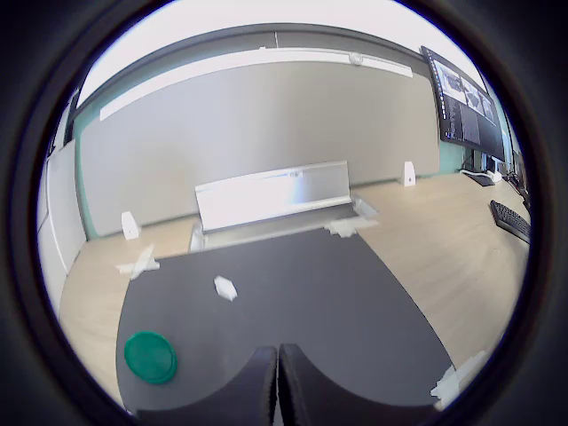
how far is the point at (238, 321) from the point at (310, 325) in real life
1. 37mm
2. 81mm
2
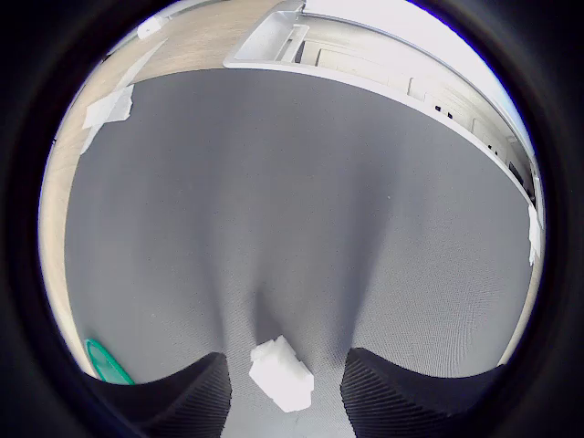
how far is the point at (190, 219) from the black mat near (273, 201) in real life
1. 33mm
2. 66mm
1
